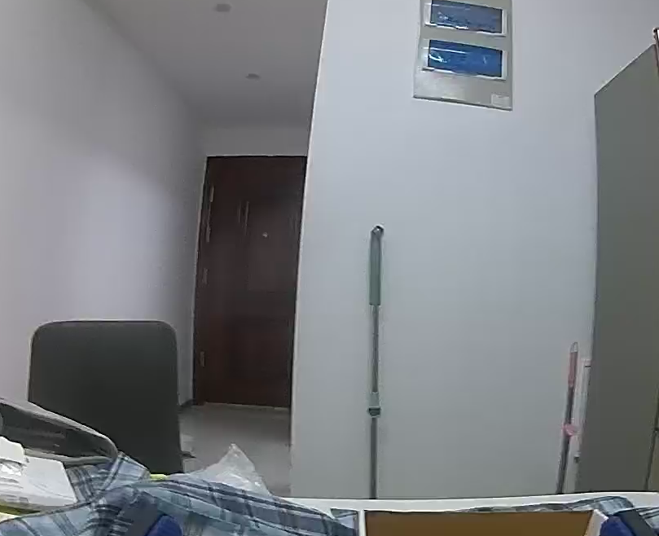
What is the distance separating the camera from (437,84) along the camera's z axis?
1559mm

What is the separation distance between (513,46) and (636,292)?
0.94 m

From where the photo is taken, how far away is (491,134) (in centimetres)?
153.5

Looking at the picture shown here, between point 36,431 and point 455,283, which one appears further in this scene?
point 455,283

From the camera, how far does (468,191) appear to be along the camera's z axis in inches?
59.99

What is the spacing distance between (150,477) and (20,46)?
203.5cm

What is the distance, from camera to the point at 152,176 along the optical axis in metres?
3.27

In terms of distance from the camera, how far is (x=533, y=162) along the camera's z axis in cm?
151.7

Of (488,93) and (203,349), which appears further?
(203,349)

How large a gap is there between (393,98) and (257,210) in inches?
110.87

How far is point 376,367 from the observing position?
147.9 cm

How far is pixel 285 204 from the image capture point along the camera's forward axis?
424.4cm

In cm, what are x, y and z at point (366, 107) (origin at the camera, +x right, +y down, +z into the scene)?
(10.6, -52.6, 156.9)

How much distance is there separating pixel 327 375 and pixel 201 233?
306.9cm

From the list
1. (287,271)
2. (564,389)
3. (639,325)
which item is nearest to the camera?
(639,325)

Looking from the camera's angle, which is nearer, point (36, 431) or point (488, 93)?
point (36, 431)

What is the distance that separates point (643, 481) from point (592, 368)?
1.574 feet

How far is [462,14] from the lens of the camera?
1.57 metres

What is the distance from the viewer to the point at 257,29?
103.95 inches

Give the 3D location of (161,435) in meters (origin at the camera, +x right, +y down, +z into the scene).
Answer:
(-0.406, 0.376, 1.090)

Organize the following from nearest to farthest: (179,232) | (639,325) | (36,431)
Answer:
(36,431), (639,325), (179,232)

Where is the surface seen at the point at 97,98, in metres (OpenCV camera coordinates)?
(-1.260, -0.966, 2.412)

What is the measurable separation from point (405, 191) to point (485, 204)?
0.26 metres
